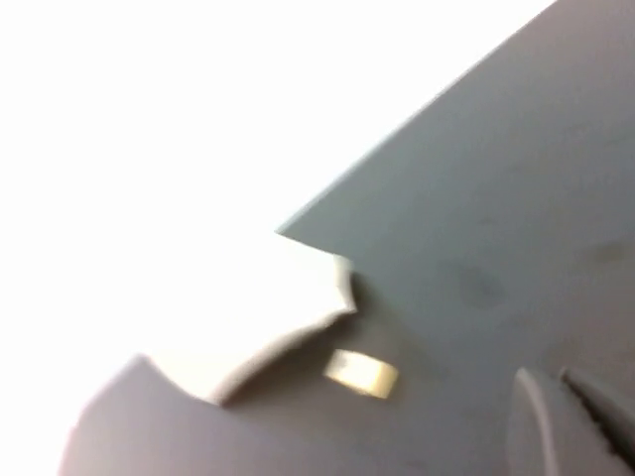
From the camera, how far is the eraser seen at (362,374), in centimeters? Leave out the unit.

41.7

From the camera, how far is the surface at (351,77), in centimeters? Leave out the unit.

61.8

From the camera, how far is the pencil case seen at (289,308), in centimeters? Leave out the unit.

49.8

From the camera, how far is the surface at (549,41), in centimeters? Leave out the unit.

48.2

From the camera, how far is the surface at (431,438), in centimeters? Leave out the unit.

34.4

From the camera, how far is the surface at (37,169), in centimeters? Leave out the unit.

68.7

